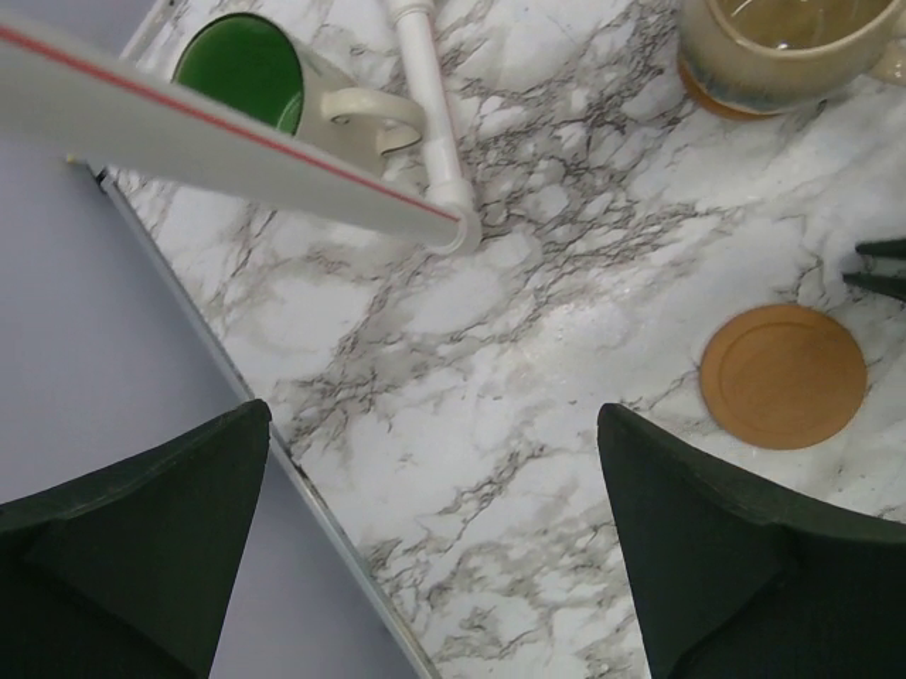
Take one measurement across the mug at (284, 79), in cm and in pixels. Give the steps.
Actual size ~ 15.0 cm
Edges: (193, 37), (418, 141)
Size in the image = sqrt((418 - 193)**2 + (141 - 37)**2) = 248 px
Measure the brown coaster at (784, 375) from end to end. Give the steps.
Actual size ~ 8.9 cm
Edges: (765, 307), (800, 447)
Size in the image = sqrt((800 - 765)**2 + (447 - 307)**2) = 144 px
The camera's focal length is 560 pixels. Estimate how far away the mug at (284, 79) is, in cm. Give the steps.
Depth = focal length * actual size / size in the image = 560 * 15.0 / 248 = 33.9 cm
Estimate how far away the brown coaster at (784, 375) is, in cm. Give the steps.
Depth = focal length * actual size / size in the image = 560 * 8.9 / 144 = 34.6 cm
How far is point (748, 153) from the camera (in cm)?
34.0
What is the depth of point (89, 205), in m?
0.54
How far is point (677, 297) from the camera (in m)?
0.36
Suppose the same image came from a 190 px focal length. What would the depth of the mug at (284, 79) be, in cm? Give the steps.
Depth = focal length * actual size / size in the image = 190 * 15.0 / 248 = 11.5 cm
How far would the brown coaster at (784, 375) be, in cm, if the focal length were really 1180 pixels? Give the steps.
Depth = focal length * actual size / size in the image = 1180 * 8.9 / 144 = 72.9 cm
